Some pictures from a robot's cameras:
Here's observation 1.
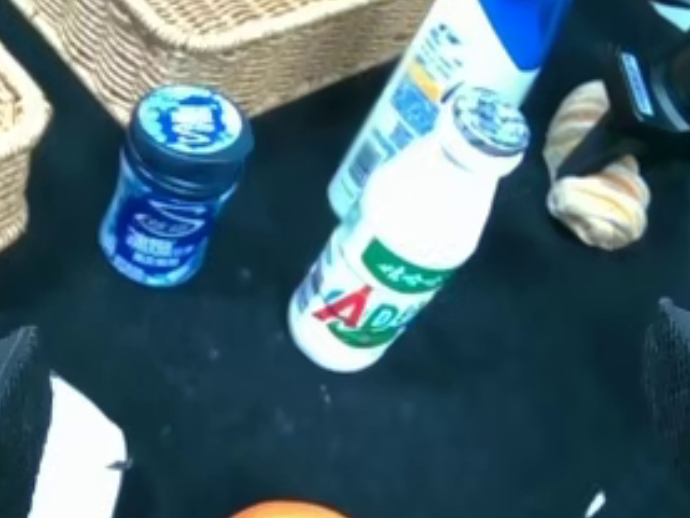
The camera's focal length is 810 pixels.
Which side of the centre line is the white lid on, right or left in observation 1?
right

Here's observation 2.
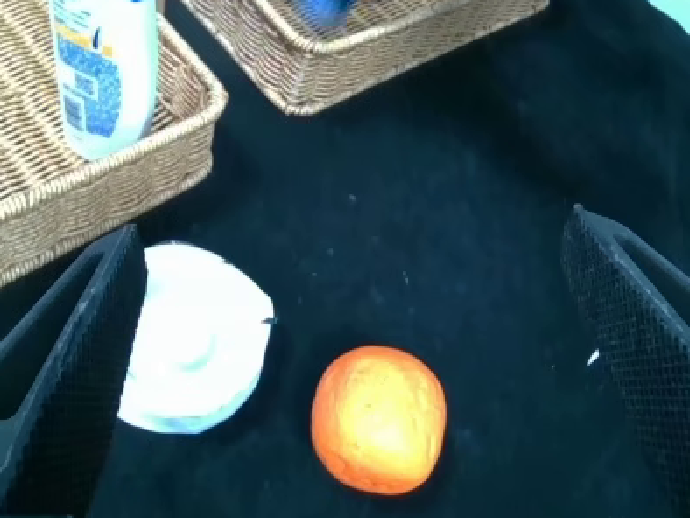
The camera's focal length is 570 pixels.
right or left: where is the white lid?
left

